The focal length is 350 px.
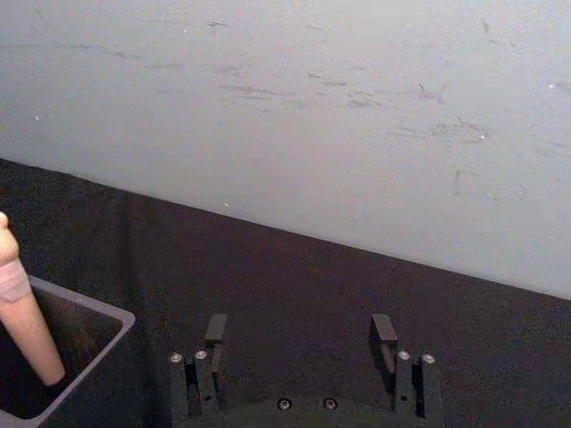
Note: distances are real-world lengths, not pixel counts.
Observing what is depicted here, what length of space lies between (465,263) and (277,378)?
260 millimetres

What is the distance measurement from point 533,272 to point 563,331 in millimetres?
67

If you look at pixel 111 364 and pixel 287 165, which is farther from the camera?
pixel 287 165

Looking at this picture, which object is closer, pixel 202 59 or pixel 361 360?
pixel 361 360

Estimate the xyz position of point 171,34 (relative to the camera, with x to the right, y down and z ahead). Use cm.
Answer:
(-11.9, -19.2, 37.3)

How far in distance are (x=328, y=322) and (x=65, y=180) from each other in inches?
16.15

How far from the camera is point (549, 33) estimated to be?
0.926 ft

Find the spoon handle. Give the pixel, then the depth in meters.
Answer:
(22, 312), 0.143 meters

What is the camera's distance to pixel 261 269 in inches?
14.57

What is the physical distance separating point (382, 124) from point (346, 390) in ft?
0.81

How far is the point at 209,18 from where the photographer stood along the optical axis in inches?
13.93

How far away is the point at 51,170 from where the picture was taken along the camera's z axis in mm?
511

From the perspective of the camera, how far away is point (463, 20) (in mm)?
294

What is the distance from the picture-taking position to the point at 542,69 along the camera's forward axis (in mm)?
295

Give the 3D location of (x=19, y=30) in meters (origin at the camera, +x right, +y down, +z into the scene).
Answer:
(-0.322, -0.224, 0.425)

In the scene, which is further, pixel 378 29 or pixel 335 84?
pixel 335 84

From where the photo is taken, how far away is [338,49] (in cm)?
33.3

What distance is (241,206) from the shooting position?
17.79 inches
